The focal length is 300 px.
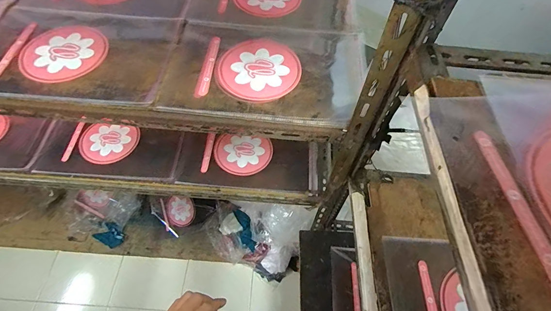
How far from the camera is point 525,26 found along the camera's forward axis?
1.085m

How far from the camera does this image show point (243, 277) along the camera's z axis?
4.520ft

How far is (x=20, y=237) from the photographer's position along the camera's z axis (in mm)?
1524

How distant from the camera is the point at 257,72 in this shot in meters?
0.592

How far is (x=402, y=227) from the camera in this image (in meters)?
0.610

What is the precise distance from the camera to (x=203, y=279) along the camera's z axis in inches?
54.83

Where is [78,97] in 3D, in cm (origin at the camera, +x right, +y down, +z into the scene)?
(-37.1, -10.9, 55.9)

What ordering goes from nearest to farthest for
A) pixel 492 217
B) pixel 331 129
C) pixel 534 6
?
pixel 492 217
pixel 331 129
pixel 534 6

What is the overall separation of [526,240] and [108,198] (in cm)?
162.2

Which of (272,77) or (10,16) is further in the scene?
(10,16)

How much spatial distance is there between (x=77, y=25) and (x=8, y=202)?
146.3cm

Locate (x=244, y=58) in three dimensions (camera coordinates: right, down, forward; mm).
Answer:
(-65, -200, 612)

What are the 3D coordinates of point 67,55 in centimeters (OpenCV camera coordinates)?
(-43.3, -20.8, 61.7)

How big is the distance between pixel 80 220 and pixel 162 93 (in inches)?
50.67

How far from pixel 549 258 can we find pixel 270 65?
50.8 cm

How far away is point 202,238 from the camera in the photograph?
1.444 m

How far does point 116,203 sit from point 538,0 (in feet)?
6.310

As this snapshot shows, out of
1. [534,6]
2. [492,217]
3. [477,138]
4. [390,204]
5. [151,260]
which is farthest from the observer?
[151,260]

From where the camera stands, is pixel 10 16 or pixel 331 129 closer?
pixel 331 129

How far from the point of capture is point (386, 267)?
0.574 meters

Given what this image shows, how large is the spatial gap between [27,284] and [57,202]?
1.303 ft

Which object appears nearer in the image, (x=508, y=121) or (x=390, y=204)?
(x=508, y=121)

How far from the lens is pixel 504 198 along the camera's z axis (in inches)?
10.16
